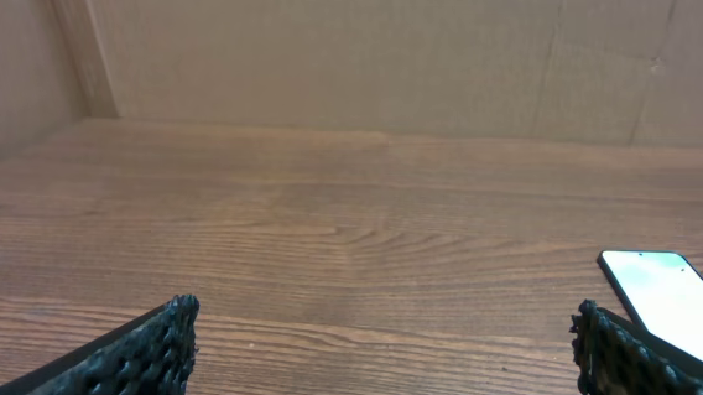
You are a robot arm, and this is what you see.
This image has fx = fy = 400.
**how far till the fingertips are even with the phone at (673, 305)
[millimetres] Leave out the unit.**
167

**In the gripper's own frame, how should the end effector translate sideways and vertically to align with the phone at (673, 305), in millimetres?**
right: 222, down: 151

